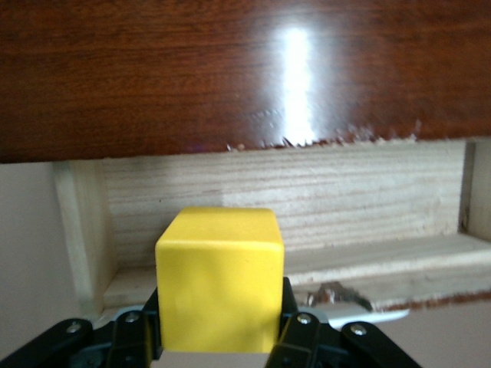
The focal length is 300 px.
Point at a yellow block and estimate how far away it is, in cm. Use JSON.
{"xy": [219, 256], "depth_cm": 11.6}
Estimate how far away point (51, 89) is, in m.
0.130
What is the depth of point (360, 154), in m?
0.244
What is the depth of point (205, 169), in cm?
23.0
